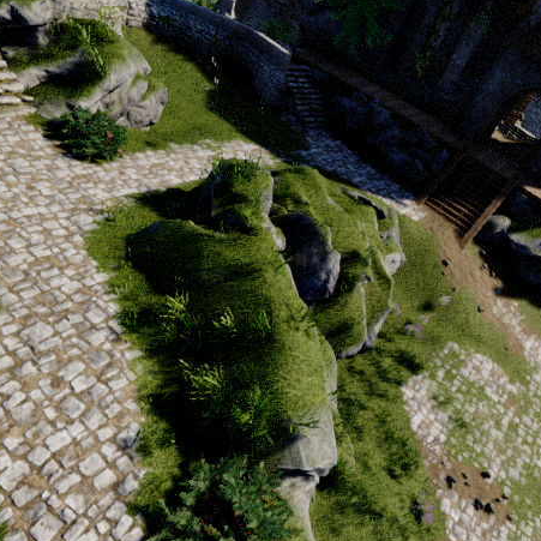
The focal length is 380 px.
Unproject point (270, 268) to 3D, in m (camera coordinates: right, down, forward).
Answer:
(0.02, -0.01, 9.33)

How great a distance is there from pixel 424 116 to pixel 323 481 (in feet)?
72.0

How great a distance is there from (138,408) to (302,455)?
10.7 feet

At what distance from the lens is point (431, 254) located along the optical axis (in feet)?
57.6

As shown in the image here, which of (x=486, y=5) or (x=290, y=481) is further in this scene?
(x=486, y=5)

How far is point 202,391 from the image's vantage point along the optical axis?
778cm

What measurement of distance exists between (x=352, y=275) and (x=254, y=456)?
24.7ft

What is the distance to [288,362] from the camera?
7.98 metres

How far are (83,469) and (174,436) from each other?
1.59 metres

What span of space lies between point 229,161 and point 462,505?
495 inches

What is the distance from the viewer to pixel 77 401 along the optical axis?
6.79 metres

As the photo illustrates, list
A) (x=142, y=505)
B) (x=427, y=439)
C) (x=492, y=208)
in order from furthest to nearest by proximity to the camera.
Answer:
(x=492, y=208) > (x=427, y=439) > (x=142, y=505)

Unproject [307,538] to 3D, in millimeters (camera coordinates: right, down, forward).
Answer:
(720, 5174, 6837)

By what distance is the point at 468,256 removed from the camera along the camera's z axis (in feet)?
60.2

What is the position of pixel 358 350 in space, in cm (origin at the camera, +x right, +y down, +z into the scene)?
(293, 272, 1240)

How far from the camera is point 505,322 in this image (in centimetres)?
1756

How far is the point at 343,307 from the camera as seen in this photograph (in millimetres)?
12687

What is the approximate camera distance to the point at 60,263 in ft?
29.8

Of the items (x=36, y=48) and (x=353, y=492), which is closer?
(x=353, y=492)

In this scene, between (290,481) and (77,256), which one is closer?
(290,481)

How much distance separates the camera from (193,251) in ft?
31.5

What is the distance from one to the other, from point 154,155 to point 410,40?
2039 centimetres

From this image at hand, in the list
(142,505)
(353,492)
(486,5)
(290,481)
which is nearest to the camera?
(142,505)
